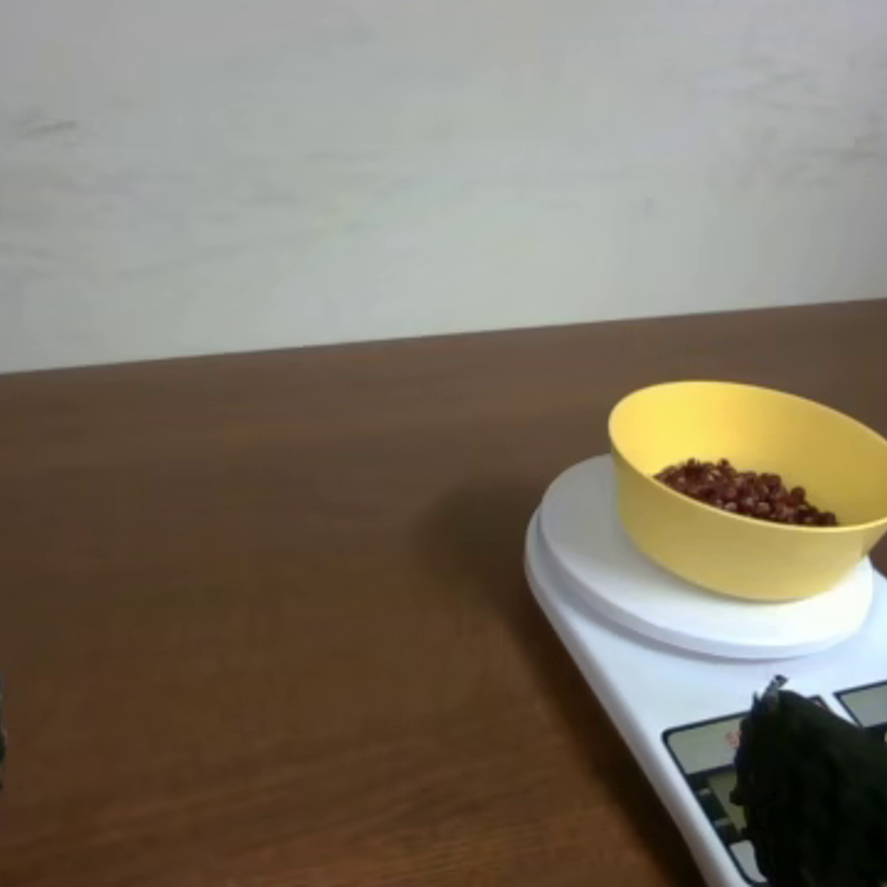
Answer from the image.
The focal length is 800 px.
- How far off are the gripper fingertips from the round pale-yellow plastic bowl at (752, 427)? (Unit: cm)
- 34.2 cm.
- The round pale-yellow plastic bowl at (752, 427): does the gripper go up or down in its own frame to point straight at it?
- Down.
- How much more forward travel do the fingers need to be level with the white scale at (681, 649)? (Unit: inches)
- 6.8 in.
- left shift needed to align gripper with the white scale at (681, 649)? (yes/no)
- No.
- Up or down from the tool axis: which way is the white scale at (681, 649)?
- Down.
